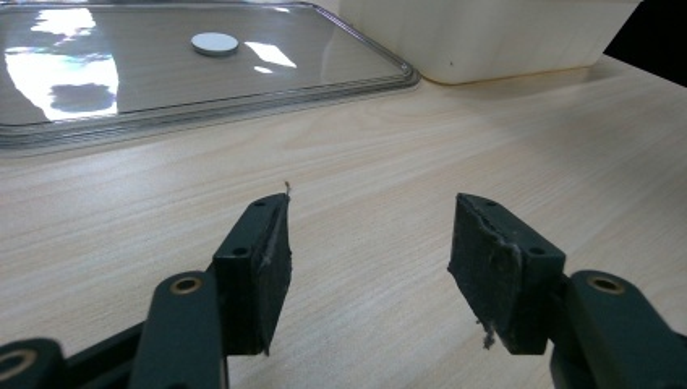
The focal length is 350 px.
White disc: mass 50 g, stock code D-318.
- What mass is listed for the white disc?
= 50 g
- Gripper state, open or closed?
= It's open.
- So is the point at (397,42) further from the camera than 0.1 m, would you say? True or false?
= True.
- how far is it the point at (8,164) to the tabletop at (405,136)
Use metres.
= 0.209
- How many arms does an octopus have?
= Eight arms
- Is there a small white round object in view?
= Yes, there is.
- Tell me the distance from the viewpoint to the tabletop at (405,136). Use metres.
= 0.236
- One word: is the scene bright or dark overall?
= Bright
- Find how much deeper the point at (300,31) is than the point at (519,211) in this image. Use metres.
= 0.140
